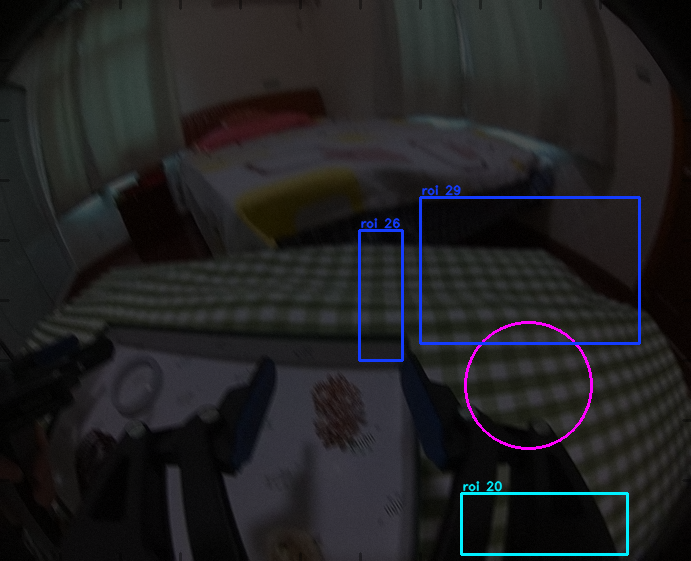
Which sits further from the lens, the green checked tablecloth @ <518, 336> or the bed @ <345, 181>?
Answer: It's the bed.
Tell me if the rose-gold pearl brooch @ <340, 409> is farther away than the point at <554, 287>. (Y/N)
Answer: N
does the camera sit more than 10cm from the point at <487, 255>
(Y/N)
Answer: Y
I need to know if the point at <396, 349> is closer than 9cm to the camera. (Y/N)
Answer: N
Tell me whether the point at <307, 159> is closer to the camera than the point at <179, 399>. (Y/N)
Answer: N
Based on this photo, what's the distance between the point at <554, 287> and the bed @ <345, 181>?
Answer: Estimated: 36.7cm.
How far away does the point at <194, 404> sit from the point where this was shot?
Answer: The point at <194, 404> sits about 18.4cm away.
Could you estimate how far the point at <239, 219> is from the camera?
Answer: I'd say 36.4cm.
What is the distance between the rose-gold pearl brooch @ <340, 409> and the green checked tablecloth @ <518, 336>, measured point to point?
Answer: About 17.1cm, straight-line.
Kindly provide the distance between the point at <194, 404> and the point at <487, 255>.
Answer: They're about 40.1cm apart.
